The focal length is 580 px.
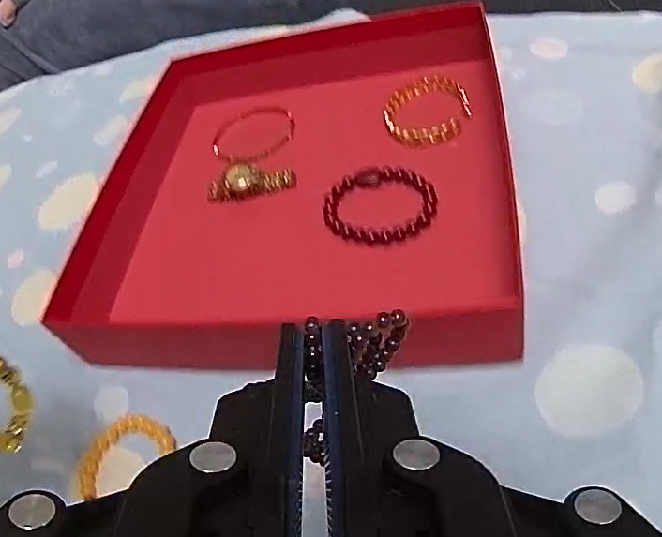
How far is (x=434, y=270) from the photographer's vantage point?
0.971ft

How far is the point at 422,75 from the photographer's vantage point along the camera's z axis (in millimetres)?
397

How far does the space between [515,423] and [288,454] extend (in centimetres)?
17.7

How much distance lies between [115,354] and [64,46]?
0.919 meters

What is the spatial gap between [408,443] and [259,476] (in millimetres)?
22

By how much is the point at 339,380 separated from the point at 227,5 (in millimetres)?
926

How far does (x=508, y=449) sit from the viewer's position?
23.0cm

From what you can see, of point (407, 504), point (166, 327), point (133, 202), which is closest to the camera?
point (407, 504)

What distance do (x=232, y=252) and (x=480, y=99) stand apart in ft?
0.618

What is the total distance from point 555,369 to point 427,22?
0.251 m

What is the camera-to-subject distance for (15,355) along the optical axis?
0.342 meters

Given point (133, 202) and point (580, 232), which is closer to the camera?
point (580, 232)

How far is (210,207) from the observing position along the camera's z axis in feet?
1.226

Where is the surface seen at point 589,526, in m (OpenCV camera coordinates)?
(0.034, 0.035, 0.067)

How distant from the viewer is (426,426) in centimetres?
24.7

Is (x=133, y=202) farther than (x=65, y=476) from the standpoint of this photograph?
Yes

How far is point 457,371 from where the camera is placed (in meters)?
0.259

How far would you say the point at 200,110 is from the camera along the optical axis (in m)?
0.447

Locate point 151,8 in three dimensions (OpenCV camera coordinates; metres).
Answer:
(-0.316, -0.451, 0.914)

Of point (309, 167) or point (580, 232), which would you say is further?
point (309, 167)

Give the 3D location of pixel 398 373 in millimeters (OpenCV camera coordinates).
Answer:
(32, 49, 267)

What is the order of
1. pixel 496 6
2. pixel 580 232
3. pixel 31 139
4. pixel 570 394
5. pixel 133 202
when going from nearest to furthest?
pixel 570 394, pixel 580 232, pixel 133 202, pixel 496 6, pixel 31 139

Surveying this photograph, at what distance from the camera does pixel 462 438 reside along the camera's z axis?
0.239 metres
